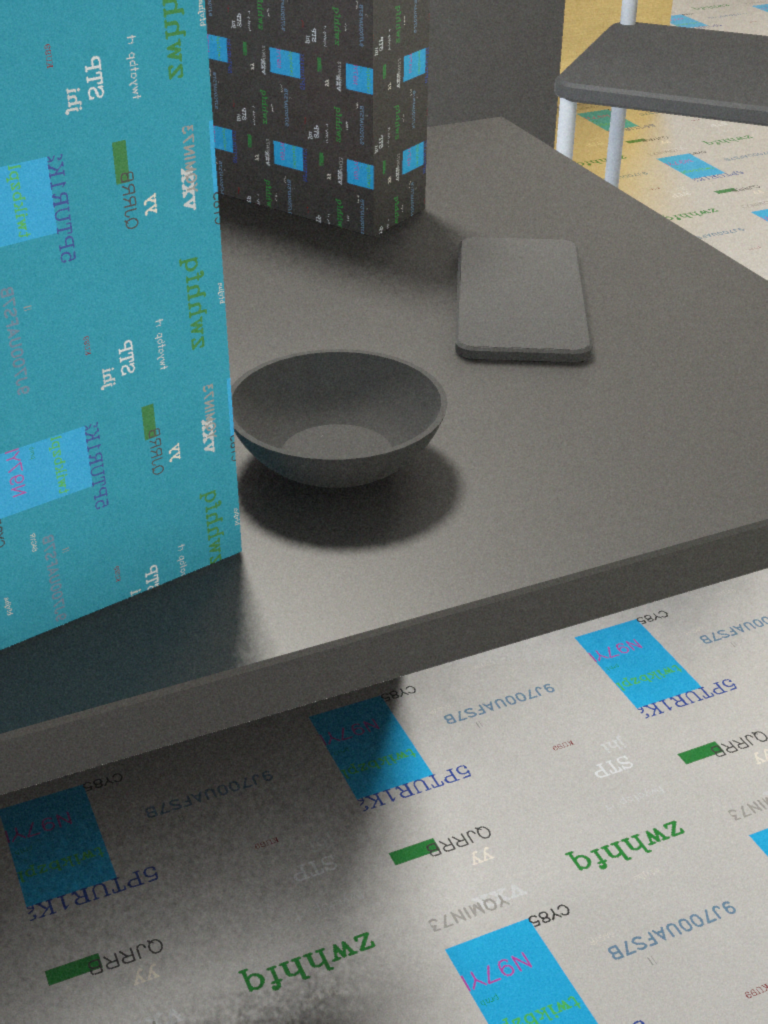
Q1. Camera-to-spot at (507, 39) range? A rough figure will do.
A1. 111 in

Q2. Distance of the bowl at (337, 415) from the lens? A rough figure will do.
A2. 27 in

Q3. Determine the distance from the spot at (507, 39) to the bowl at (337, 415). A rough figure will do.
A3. 93 in

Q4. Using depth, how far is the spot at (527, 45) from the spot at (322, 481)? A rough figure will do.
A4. 97 in

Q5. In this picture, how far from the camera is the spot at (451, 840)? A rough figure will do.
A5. 57 in

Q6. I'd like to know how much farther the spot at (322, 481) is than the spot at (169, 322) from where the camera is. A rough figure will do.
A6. 4 in

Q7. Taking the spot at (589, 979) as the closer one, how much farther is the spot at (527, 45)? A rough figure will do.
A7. 61 in

